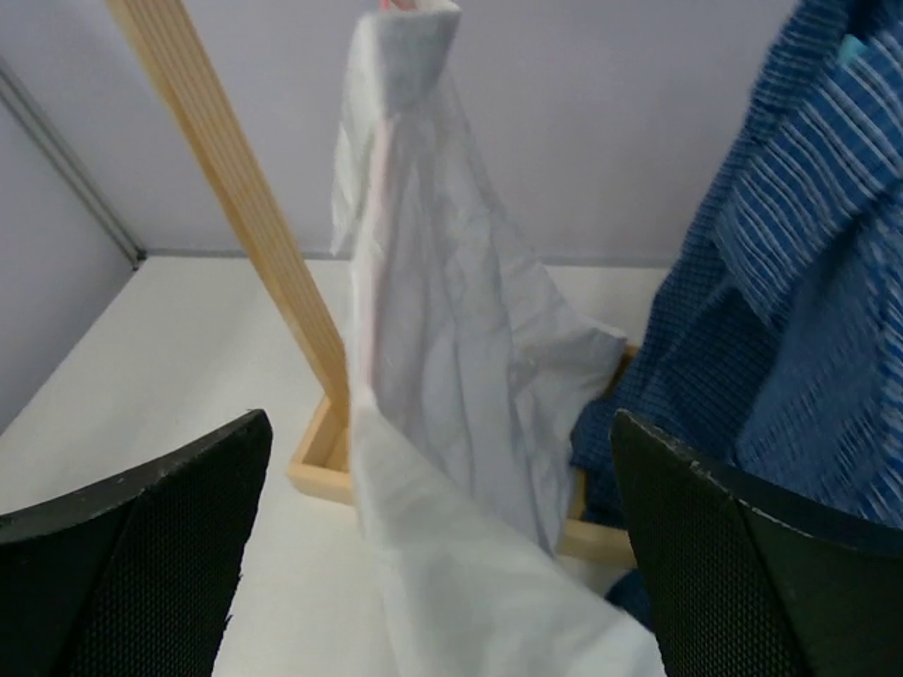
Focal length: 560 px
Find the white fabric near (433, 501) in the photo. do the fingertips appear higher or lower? Higher.
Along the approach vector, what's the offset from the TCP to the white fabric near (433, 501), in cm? 1.0 cm.
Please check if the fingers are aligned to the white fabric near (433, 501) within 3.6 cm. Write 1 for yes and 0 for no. 0
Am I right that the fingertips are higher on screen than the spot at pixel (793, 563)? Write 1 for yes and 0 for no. 1.
